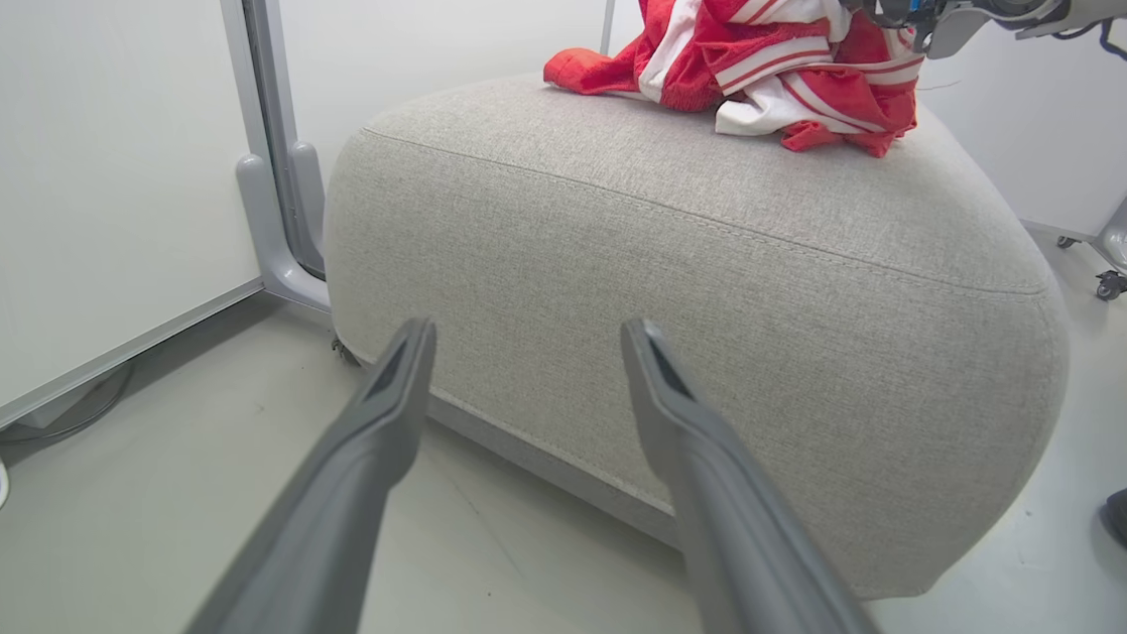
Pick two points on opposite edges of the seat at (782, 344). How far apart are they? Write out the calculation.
True span ≈ 54.1 cm
Opposite edges: (332, 305), (1068, 370)
Span in the image = sqrt((1068 - 332)^2 + (370 - 305)^2) = 739 px
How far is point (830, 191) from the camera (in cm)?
29.8
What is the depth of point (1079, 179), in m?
1.102
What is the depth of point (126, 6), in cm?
44.0
